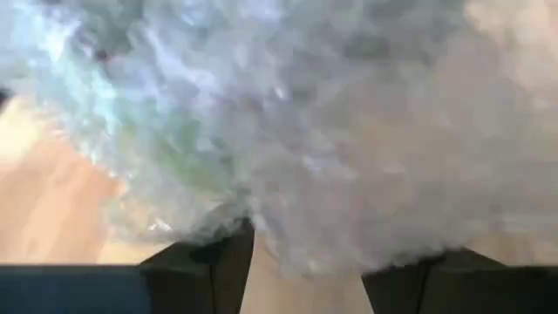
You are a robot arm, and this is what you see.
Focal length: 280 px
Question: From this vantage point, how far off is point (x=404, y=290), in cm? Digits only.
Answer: 6.8

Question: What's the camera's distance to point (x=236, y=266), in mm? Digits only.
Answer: 72

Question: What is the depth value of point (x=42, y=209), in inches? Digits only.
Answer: 6.2

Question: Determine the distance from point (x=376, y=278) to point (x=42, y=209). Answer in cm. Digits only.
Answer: 17.8

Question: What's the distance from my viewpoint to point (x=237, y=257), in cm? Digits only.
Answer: 7.2

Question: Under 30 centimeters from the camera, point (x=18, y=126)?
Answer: yep

